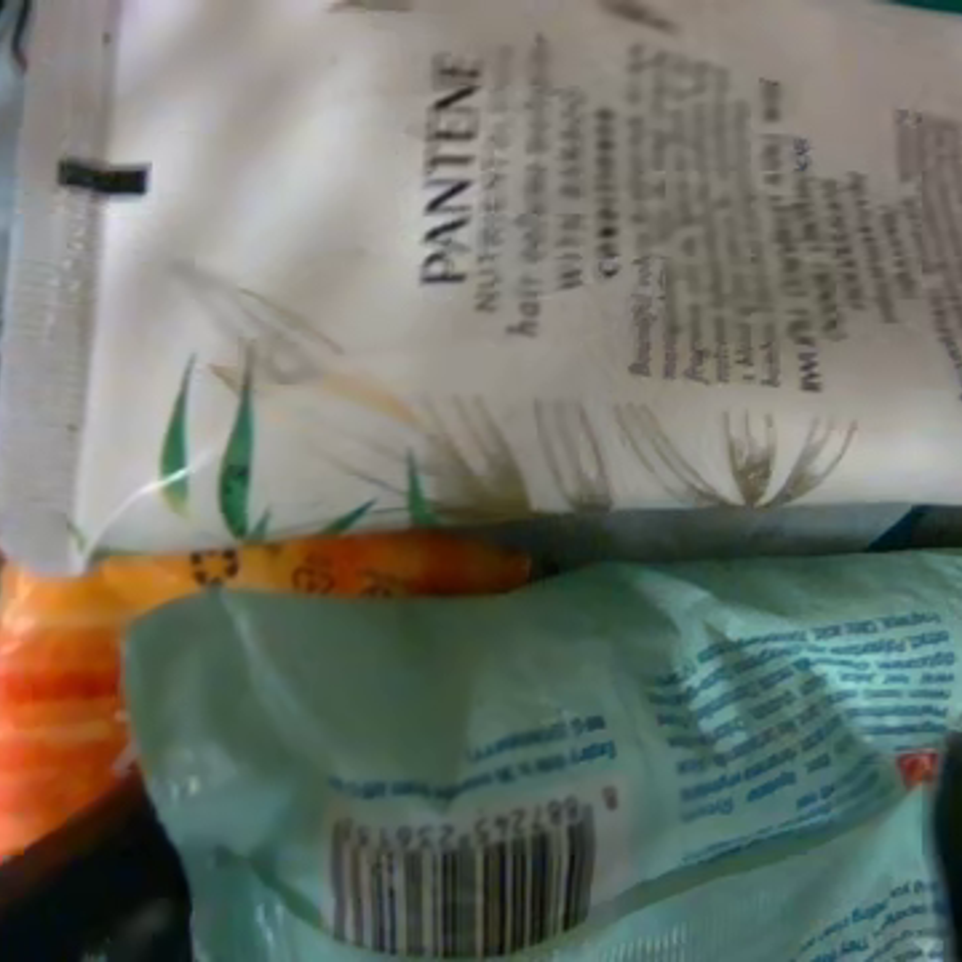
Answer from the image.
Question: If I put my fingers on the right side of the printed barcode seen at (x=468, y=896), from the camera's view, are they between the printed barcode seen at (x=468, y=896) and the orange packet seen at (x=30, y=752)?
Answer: No.

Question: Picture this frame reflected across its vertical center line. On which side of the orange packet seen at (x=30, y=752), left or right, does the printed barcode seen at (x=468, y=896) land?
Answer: Left.

